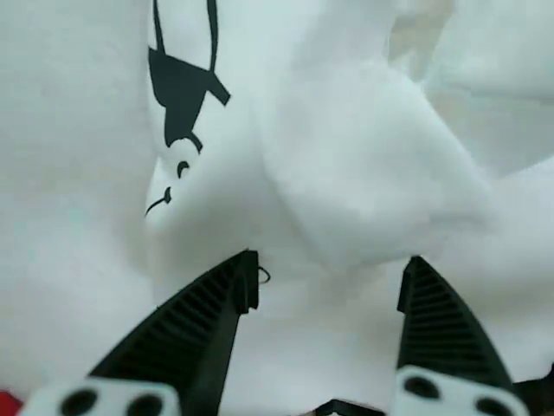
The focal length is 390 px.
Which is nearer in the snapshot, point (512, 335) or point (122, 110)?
point (122, 110)

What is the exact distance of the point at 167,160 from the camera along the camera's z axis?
159mm

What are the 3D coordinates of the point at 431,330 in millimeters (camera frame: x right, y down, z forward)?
(36, 29, 91)

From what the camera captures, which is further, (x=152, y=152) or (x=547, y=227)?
(x=547, y=227)

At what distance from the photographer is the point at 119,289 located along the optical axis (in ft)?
0.66

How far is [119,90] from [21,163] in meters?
0.06

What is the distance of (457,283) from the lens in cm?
20.4

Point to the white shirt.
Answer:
(363,165)

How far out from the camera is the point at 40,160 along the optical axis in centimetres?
16.3

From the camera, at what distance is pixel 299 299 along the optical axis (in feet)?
0.68

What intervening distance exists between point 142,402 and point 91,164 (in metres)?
0.12

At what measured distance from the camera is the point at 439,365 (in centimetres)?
8.1

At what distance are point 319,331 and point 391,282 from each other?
0.165ft

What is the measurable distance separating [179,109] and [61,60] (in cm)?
4.5

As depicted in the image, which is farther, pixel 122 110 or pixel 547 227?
pixel 547 227

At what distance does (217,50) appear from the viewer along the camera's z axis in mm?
141

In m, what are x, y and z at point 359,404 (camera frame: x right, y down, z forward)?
(0.055, 0.129, 0.258)

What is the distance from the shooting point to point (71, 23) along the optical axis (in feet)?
0.45
